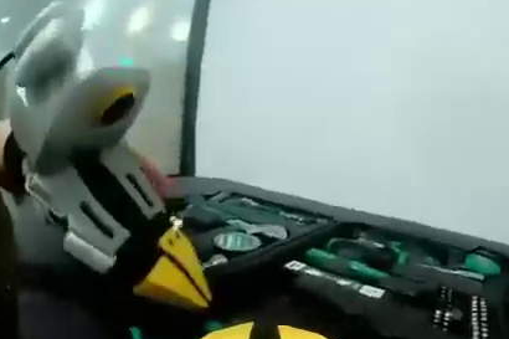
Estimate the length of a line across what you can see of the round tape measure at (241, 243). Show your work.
Real span ≈ 5.5 cm
Edge pixels: (213, 239), (260, 246)
Span in the image = √((260 - 213)² + (246 - 239)²) = 48 px
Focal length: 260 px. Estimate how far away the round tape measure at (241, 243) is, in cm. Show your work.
Depth = focal length × real span / span in the image = 260 × 5.5 / 48 = 29.8 cm
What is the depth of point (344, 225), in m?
0.39
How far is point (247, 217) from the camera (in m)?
0.40
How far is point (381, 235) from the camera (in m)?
0.37
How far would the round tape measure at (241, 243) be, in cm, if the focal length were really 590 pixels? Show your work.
Depth = focal length × real span / span in the image = 590 × 5.5 / 48 = 67.6 cm
